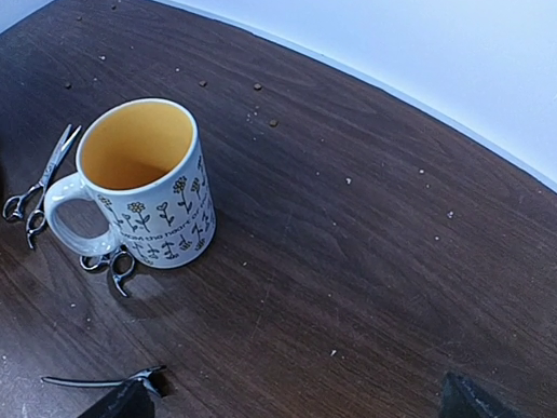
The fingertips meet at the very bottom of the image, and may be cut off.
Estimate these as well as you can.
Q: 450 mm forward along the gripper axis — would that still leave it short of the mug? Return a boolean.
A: false
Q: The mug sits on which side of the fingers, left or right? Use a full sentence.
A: With respect to the fingers, the mug is located on the left.
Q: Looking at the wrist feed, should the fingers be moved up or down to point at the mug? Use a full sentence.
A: Going by the hand-eye camera, the hand must shift toward the mug up.
